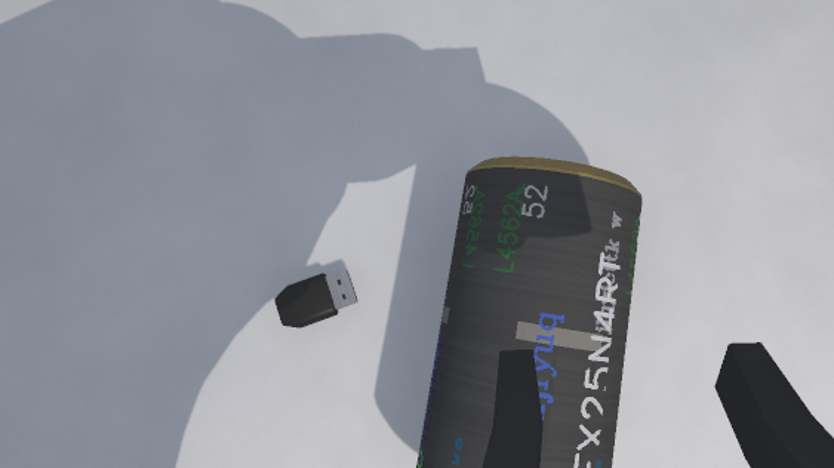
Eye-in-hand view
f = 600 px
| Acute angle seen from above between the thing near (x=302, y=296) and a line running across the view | 19 degrees |
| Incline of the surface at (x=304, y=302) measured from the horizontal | 0 degrees |
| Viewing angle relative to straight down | 6 degrees |
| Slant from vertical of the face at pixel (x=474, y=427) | 57 degrees |
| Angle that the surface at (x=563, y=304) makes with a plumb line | 84 degrees |
